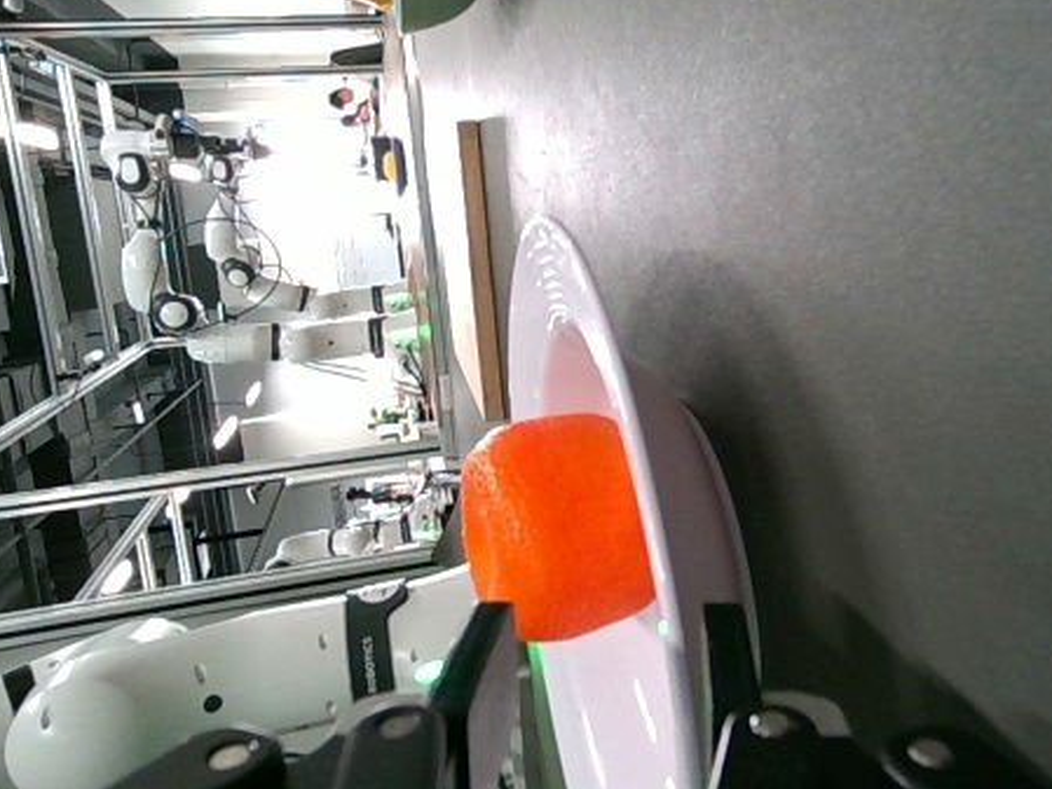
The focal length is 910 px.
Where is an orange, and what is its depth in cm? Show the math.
Pixel: (565, 525)
Edge pixels: (527, 419), (577, 636)
Span in the image = √((577 − 527)² + (636 − 419)²) = 223 px
Real span ≈ 5.4 cm
Depth = focal length × real span / span in the image = 910 × 5.4 / 223 = 22.0 cm
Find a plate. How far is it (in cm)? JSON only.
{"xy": [645, 776], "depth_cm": 27.8}
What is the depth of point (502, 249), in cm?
62.3
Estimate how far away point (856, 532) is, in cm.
16.7
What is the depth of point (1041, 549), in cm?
11.8
